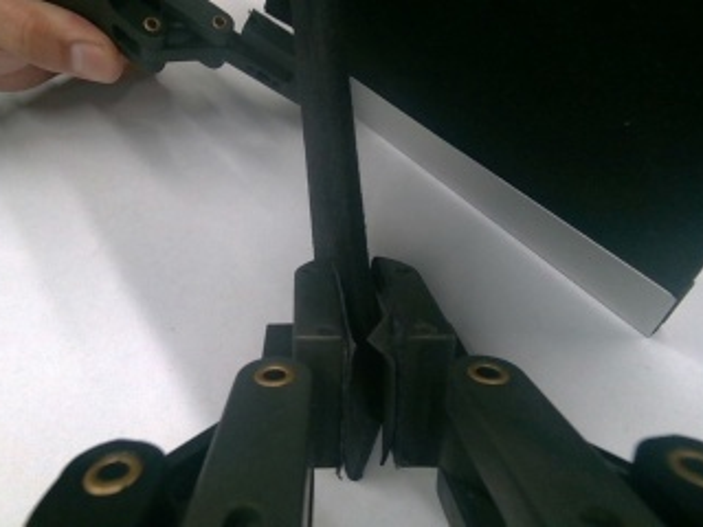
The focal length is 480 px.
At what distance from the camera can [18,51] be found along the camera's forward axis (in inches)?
6.52

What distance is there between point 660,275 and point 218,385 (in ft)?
0.391

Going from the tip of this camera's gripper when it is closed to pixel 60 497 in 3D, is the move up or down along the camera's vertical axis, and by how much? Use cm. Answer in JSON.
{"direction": "down", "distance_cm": 2.0}

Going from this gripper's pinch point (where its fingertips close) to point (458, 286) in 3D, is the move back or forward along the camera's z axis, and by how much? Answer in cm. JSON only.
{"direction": "forward", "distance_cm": 3.8}

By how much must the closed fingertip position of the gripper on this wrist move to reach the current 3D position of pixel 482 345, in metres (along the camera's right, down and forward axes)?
(0.037, 0.017, 0.026)

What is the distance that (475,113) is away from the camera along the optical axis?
0.453 ft

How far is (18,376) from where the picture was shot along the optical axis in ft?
0.482

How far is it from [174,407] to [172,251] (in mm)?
59

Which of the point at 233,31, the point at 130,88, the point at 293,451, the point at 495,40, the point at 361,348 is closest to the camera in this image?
the point at 293,451

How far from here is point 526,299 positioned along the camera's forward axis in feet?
0.478

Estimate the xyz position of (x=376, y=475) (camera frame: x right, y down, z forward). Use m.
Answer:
(0.006, 0.054, 0.122)

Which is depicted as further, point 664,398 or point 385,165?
point 385,165

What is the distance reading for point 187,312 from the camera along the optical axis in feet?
0.508

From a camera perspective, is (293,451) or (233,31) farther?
(233,31)

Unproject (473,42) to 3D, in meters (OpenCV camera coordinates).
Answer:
(0.031, -0.056, 0.123)

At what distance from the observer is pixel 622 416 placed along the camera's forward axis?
12.5 centimetres

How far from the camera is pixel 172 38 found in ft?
0.545

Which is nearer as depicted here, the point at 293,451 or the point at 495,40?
the point at 293,451

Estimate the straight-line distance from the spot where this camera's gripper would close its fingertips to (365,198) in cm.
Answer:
7.0

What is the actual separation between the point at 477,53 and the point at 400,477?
109 mm

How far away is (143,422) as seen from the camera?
0.442ft

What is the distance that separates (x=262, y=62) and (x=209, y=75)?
7.0cm

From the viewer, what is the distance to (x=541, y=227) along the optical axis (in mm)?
145

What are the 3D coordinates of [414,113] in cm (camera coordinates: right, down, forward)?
(2.1, -5.1, 16.4)

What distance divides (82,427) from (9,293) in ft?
0.223

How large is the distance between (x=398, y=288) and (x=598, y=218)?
0.065 m

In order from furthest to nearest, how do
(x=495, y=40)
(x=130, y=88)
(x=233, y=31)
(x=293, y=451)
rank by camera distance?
1. (x=130, y=88)
2. (x=233, y=31)
3. (x=495, y=40)
4. (x=293, y=451)
